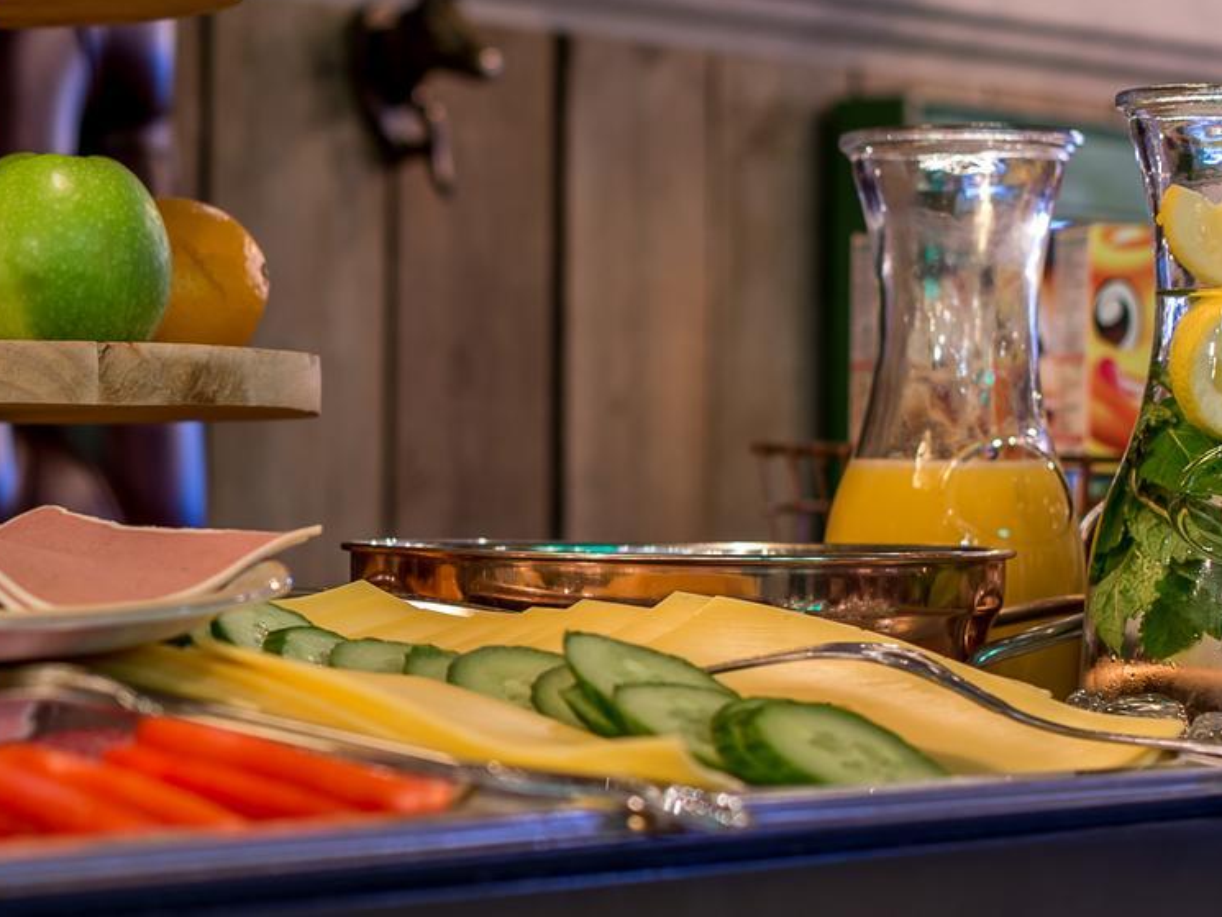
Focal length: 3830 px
> Roughly how long would you say the copper pan is (feet)? A rough figure will do. Just the number.
1
> How far is the copper pan from where the picture was taken (feet)? A rough figure will do. Just the number.
5
